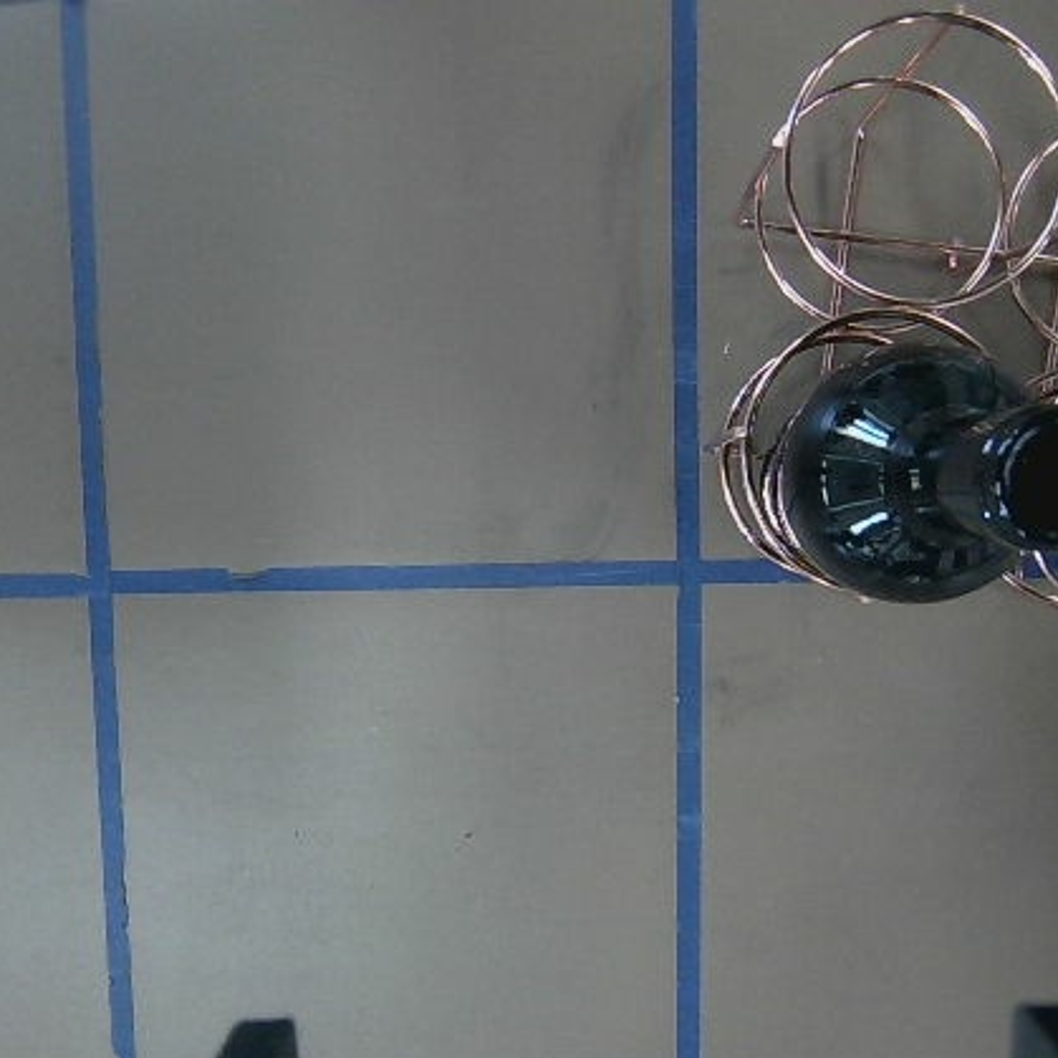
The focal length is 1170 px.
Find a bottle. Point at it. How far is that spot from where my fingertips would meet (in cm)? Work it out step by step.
Where the fingertips would meet: at (647, 1029), depth ≈ 16.0 cm
Bottle: at (922, 468), depth ≈ 27.7 cm
Forward = object depth − fingertip depth = 27.7 − 16.0 = 11.7 cm
Right of the fingertips ≈ 7.3 cm
Down from the fingertips ≈ -9.0 cm
Total distance = √(forward² + right² + down²) = √(11.7² + 7.3² + (-9.0)²) = 16.5 cm
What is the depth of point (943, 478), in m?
0.257
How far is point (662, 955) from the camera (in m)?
0.497
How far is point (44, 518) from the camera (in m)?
0.488
